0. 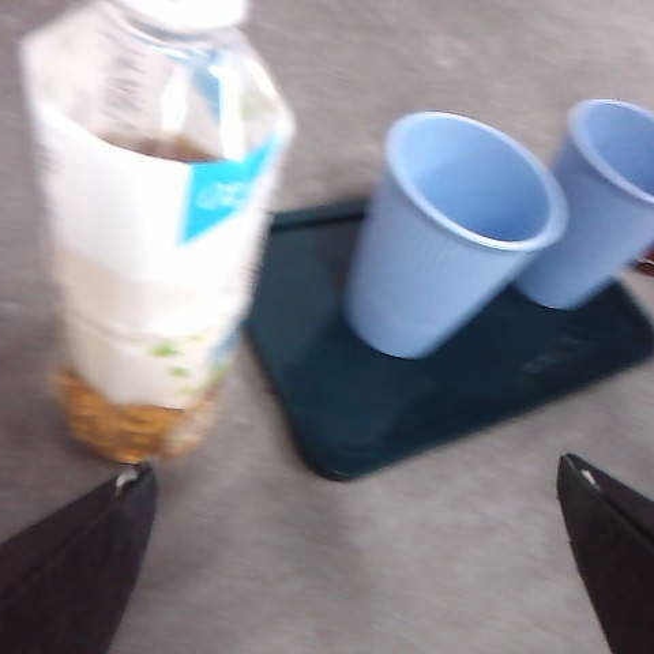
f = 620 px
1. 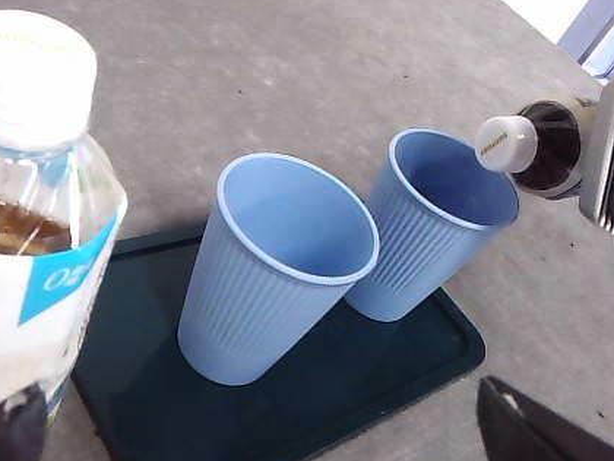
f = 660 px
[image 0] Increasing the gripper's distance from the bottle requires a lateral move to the right.
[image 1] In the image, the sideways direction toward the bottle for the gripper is left.
